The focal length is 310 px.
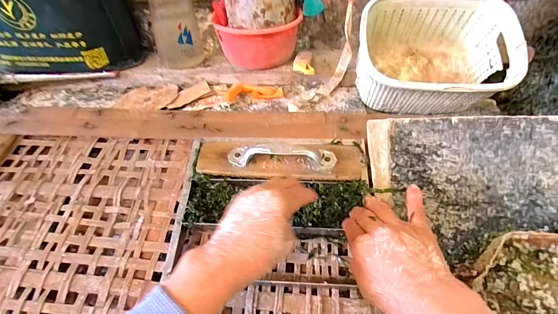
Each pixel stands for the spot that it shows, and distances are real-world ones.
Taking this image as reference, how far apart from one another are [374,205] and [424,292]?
0.370 ft

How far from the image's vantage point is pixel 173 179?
44.4cm

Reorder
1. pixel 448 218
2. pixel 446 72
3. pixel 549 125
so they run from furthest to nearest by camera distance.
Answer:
pixel 446 72 → pixel 549 125 → pixel 448 218

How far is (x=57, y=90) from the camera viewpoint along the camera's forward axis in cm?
65.5

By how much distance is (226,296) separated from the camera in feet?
0.784

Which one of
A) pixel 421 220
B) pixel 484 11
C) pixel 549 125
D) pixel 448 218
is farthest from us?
pixel 484 11

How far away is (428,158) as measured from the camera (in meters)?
0.396

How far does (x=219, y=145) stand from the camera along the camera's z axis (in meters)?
0.439

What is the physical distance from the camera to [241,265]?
0.248 metres

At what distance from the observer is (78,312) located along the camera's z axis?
351 mm

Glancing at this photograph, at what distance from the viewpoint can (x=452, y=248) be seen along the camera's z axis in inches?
13.23

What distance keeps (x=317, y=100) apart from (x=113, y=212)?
38.2cm

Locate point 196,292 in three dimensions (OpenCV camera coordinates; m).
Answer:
(-0.062, 0.101, 0.229)

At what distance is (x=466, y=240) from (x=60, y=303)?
18.48 inches

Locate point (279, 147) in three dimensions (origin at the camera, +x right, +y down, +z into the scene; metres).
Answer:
(0.001, -0.012, 0.399)

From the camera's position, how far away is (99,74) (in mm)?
643

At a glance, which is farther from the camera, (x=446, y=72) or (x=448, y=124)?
(x=446, y=72)

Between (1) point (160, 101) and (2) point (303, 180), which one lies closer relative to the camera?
(2) point (303, 180)

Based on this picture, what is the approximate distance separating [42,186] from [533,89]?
0.873 metres

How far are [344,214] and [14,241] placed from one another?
1.406ft

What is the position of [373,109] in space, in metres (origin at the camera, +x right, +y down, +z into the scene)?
(0.172, -0.086, 0.553)

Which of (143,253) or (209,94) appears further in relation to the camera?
(209,94)

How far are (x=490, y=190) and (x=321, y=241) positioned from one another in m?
0.213
